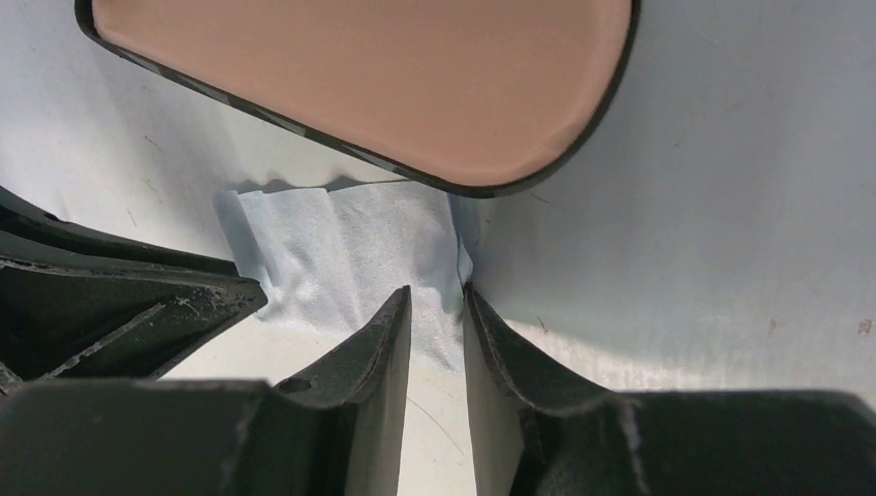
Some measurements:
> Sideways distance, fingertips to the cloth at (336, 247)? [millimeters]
40 mm left
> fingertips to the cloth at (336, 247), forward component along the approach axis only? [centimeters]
About 3.0 cm
